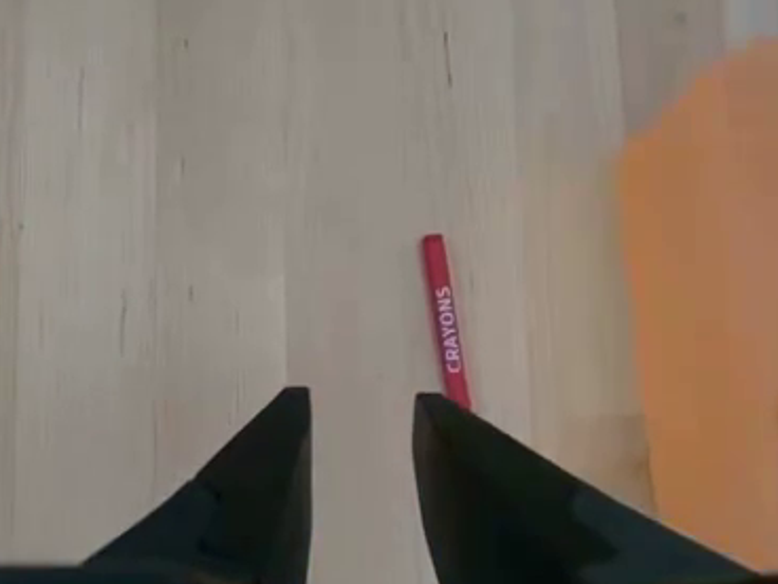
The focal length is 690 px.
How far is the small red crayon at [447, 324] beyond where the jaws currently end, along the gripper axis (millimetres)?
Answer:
Approximately 143 mm.
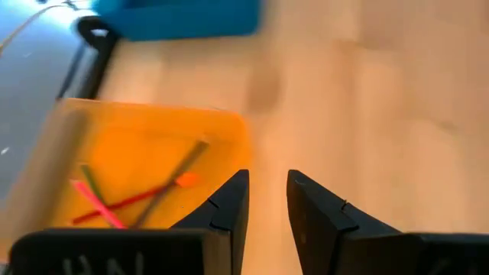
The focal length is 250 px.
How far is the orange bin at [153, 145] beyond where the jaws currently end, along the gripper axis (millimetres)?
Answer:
Approximately 212 mm.
